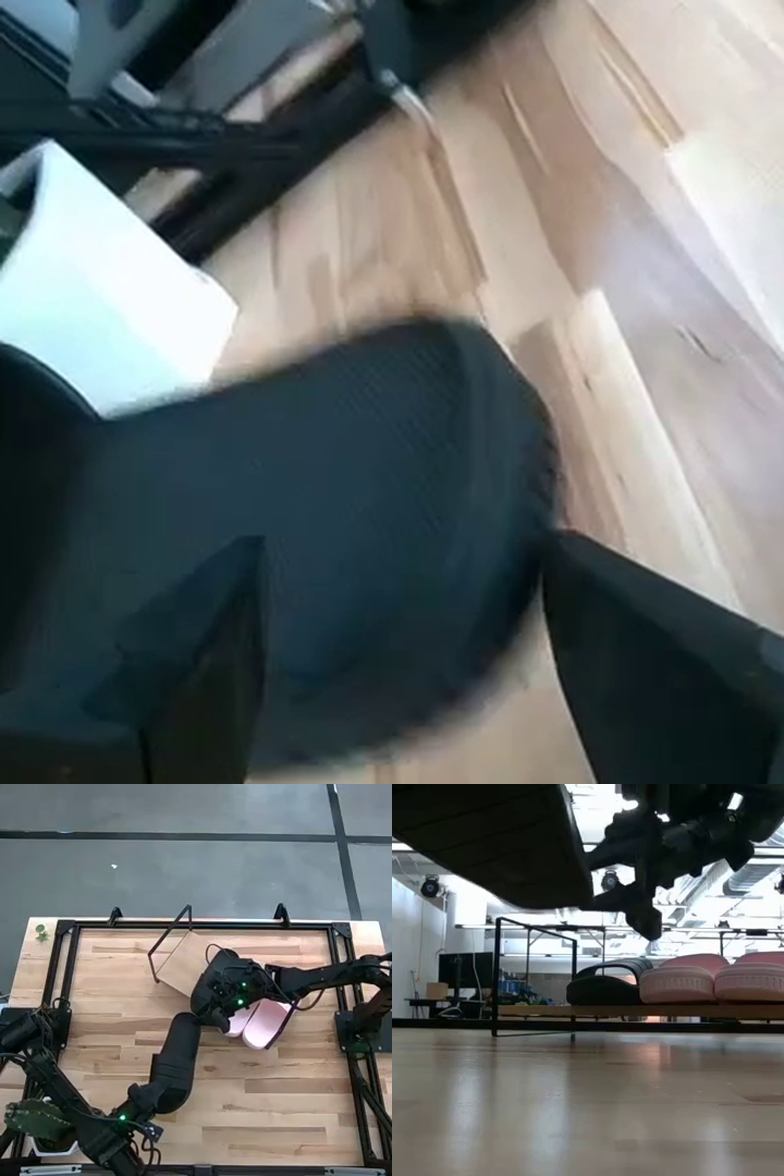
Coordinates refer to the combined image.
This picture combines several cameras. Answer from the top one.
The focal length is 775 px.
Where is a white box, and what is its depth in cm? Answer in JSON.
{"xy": [101, 300], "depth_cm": 42.6}
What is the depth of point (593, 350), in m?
0.31
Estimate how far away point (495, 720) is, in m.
0.27
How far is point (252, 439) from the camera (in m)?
0.15
